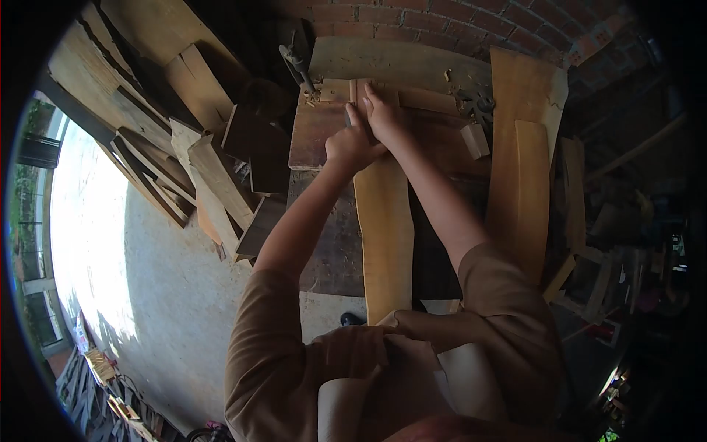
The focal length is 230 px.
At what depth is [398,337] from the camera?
22.5 cm

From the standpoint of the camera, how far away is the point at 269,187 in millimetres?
808

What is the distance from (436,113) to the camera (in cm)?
45.4

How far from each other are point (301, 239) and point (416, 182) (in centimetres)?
20.1

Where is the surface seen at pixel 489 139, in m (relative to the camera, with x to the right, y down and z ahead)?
(0.312, -0.191, 0.435)

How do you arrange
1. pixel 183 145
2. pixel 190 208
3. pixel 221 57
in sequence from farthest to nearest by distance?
pixel 190 208 > pixel 183 145 > pixel 221 57

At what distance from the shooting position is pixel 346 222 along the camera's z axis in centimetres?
48.5

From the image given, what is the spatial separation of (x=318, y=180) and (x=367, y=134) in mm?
127

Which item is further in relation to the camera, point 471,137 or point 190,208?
point 190,208

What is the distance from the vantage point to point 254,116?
2.419 ft

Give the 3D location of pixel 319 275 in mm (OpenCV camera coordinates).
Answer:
(-80, 118, 486)

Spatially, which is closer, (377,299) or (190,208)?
(377,299)

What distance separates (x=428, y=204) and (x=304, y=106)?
358 mm

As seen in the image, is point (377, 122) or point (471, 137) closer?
point (377, 122)

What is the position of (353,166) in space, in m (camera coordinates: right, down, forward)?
(-0.004, -0.090, 0.366)

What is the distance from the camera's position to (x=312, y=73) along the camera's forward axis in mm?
491

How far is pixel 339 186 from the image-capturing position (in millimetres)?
355

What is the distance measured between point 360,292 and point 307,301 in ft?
2.884

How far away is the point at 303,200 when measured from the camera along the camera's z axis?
1.088 feet

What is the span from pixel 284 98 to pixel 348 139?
2.117 ft

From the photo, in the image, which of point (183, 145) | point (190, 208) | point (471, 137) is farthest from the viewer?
point (190, 208)

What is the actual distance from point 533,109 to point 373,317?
0.641m

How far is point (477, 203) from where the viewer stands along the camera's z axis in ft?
1.494
